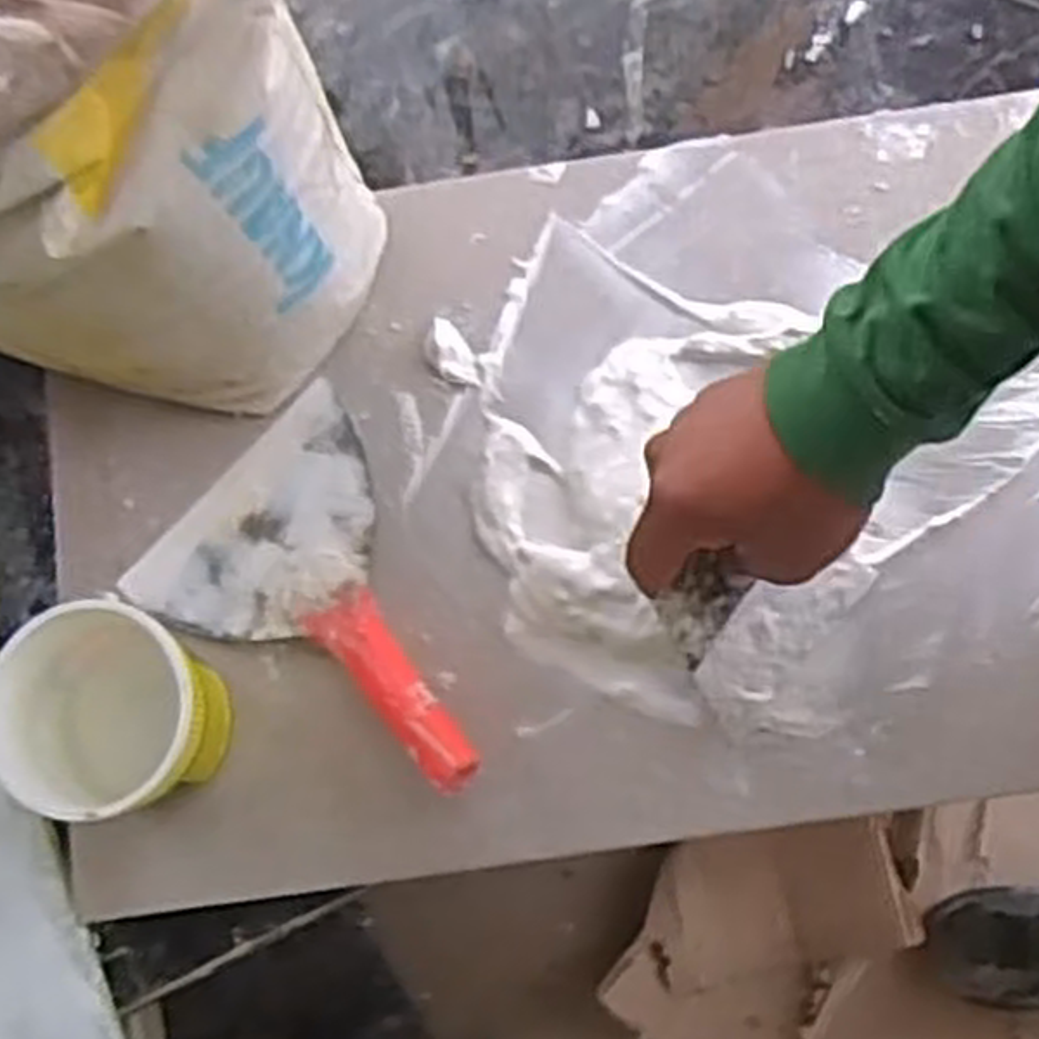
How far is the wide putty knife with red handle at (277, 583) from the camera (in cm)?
63.5
